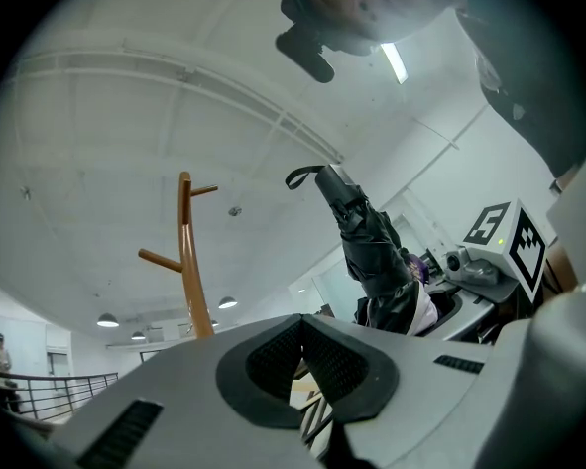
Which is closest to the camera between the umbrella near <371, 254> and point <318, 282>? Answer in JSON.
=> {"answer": "umbrella near <371, 254>"}
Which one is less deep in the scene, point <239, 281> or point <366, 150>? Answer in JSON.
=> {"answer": "point <366, 150>"}
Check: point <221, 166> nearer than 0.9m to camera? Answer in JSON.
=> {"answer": false}
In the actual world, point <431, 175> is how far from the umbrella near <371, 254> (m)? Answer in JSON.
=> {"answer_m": 3.17}
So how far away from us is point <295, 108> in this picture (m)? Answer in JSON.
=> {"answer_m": 1.72}
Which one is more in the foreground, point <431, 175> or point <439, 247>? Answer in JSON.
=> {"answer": "point <431, 175>"}
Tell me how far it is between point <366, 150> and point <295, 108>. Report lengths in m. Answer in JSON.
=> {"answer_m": 1.60}
